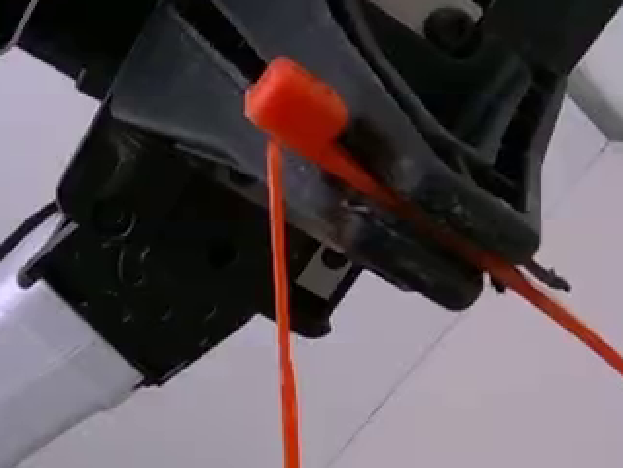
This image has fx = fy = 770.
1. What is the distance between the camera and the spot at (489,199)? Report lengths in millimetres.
72 mm
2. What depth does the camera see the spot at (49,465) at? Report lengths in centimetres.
83.6 cm
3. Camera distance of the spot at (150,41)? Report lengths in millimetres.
127 mm
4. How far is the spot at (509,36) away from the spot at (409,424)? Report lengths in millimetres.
757 mm
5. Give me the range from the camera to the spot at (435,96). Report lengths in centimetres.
12.5 cm
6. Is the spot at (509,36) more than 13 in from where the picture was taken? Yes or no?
no
